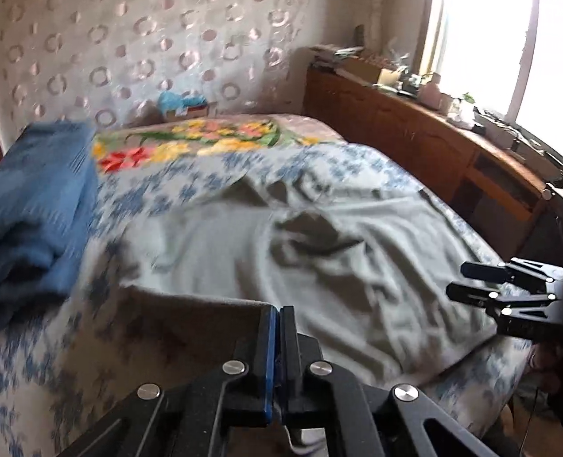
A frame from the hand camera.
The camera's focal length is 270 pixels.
Q: closer one? the surface at (161, 40) / the surface at (304, 37)
A: the surface at (161, 40)
Q: If you measured from the camera, would the surface at (340, 387) or the surface at (64, 390) be closer?
A: the surface at (340, 387)
Q: Is the surface at (434, 94) set back farther from the camera than the surface at (274, 52)? Return a boolean.
A: false
Q: Depth reading at the surface at (71, 306)? [m] No need to be exact.
A: 0.2 meters
Q: What is the distance between the surface at (304, 37) and the surface at (274, 52), measured point to point? [m] No need to be exact.
A: 0.3 meters
